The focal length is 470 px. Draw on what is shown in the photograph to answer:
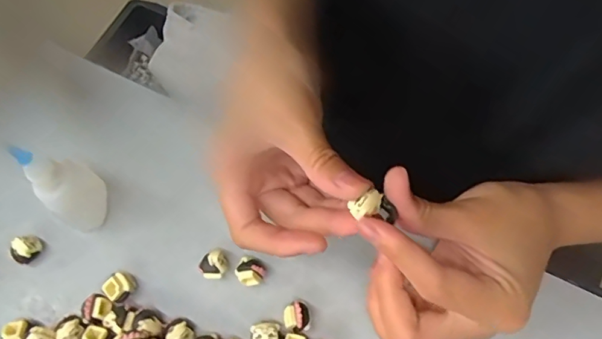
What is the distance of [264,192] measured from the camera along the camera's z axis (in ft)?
0.84

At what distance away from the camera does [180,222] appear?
29.9 cm

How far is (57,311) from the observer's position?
0.28 metres

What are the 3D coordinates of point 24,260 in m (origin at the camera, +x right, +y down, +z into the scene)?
(-0.166, 0.054, 0.283)

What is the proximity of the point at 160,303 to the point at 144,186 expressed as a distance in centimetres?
7.7

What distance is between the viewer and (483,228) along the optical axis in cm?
22.9

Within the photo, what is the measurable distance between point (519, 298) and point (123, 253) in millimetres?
221

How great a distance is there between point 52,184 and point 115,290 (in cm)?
7.0

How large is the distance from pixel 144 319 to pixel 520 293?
19.5 centimetres

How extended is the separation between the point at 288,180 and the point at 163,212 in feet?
0.30

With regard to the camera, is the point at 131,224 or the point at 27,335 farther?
the point at 131,224

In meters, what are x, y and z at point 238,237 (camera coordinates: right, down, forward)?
(-0.032, 0.035, 0.240)

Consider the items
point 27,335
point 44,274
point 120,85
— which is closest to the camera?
point 27,335

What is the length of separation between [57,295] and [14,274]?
31mm

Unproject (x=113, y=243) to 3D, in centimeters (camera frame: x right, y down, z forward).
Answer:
(-11.7, 4.6, 29.3)

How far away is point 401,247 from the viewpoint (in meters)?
0.21

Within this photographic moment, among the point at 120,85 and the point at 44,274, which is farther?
the point at 120,85

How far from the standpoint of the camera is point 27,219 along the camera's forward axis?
0.30 meters

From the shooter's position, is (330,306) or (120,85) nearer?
(330,306)

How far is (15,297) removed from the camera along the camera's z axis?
282 mm

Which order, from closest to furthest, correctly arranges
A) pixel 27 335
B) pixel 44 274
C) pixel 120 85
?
pixel 27 335 < pixel 44 274 < pixel 120 85

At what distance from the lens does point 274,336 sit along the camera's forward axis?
25.9cm

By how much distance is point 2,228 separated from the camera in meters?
0.30
